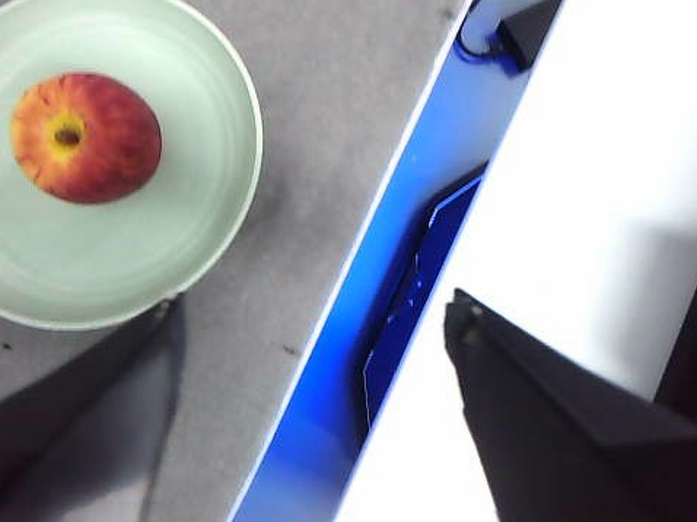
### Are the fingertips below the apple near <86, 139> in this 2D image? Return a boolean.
True

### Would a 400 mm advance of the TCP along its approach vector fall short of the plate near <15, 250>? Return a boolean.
False

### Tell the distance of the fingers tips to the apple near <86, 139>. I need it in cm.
23.1

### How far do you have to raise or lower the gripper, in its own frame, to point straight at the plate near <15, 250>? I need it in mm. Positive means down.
99

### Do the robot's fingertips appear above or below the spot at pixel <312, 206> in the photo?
Below

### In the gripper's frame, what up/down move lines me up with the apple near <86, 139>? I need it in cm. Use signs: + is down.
2.5

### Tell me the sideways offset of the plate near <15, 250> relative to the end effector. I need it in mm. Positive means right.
-171

